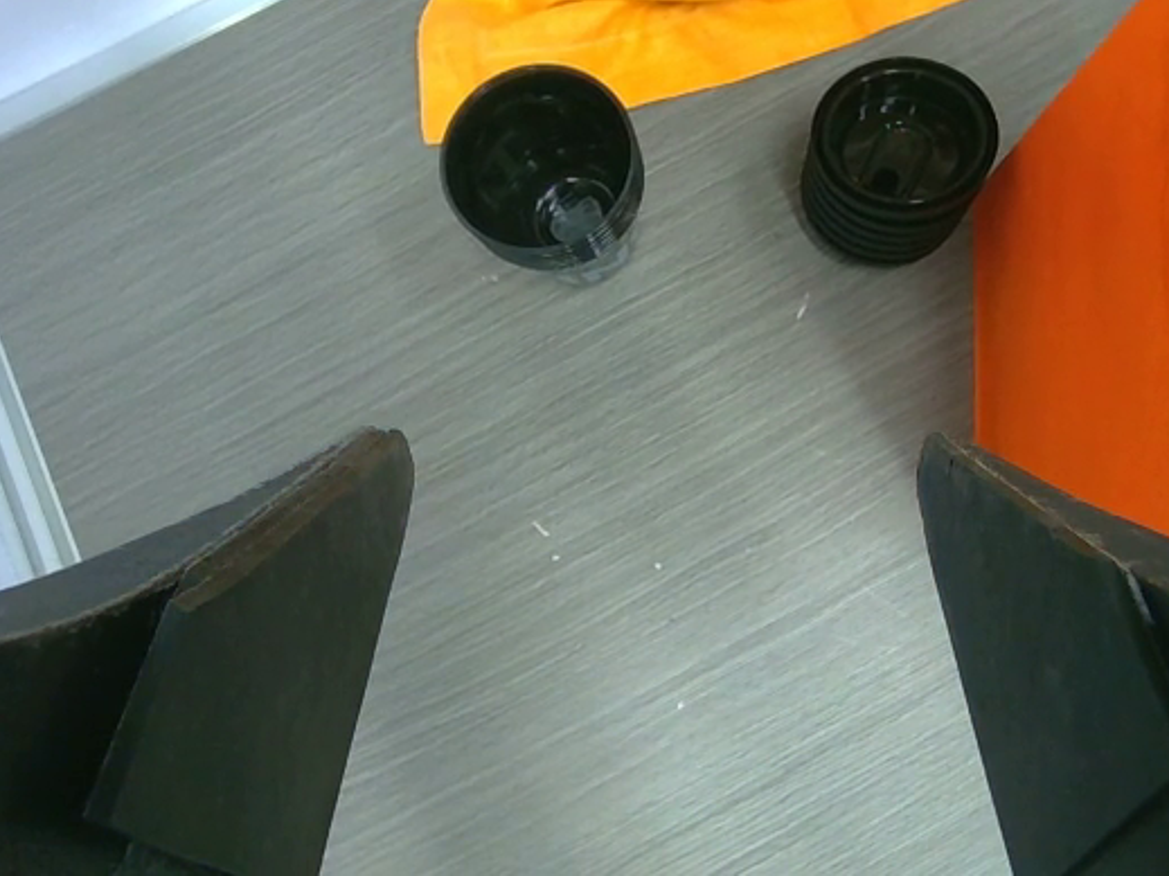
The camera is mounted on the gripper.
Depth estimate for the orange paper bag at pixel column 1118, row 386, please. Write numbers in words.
thirty centimetres
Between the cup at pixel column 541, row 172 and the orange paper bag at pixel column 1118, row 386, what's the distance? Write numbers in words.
thirty centimetres
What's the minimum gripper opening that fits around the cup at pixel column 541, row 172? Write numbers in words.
nine centimetres
